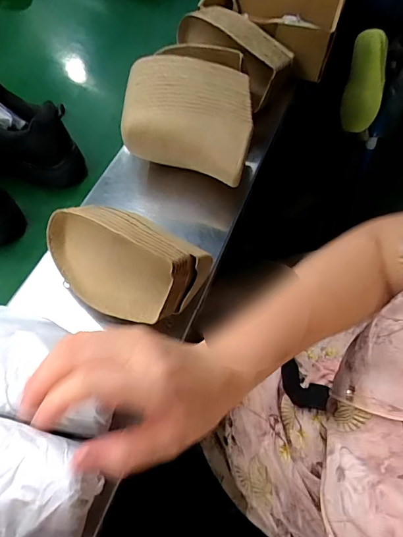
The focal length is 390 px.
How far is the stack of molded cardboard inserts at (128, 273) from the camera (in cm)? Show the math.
Endpoints: (48, 221), (190, 301)
Real size ~ 20.9 cm
Size in the image = sqrt((190 - 48)**2 + (301 - 221)**2) = 163 px
Distance = focal length * real size / size in the image = 390 * 20.9 / 163 = 50.0 cm
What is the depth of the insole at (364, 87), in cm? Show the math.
Endpoints: (378, 29), (354, 133)
Real size ~ 32.8 cm
Size in the image = sqrt((378 - 354)**2 + (133 - 29)**2) = 107 px
Distance = focal length * real size / size in the image = 390 * 32.8 / 107 = 119.6 cm
